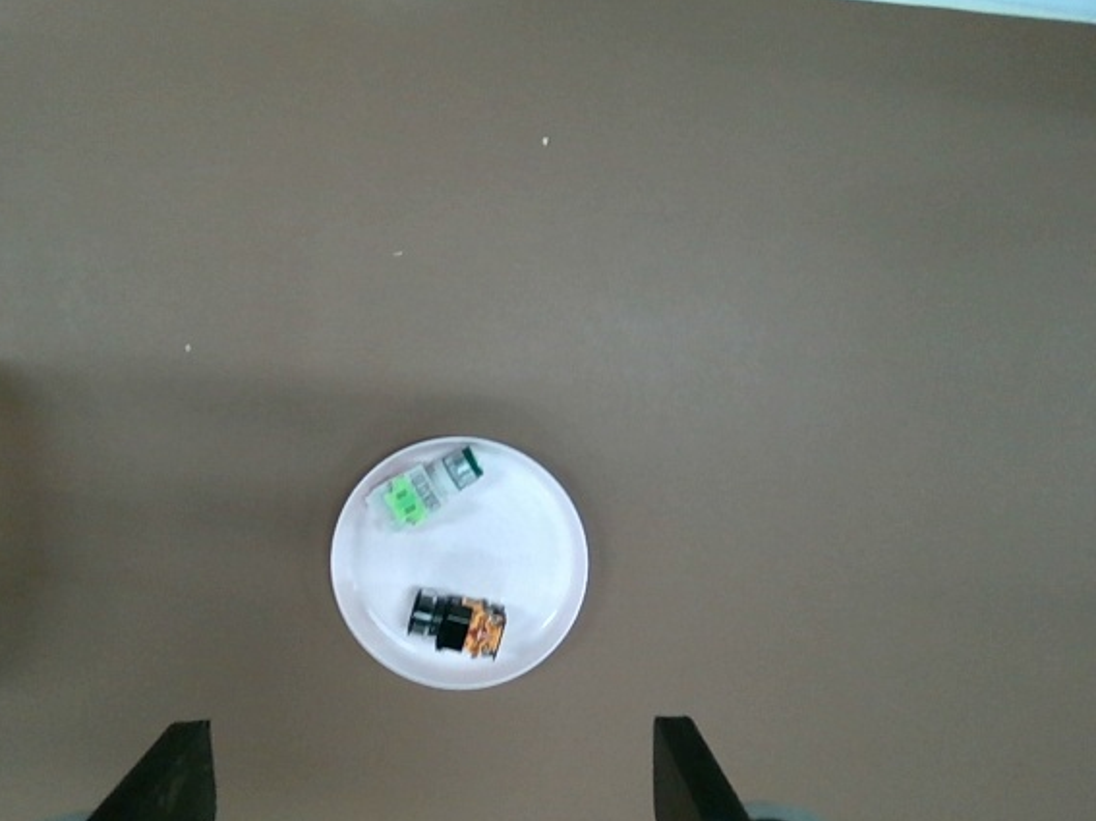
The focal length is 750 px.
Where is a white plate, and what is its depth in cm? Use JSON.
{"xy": [505, 543], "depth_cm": 55.0}
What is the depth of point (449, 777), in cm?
57.4
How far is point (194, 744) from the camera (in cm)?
13.9
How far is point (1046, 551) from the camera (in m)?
0.543
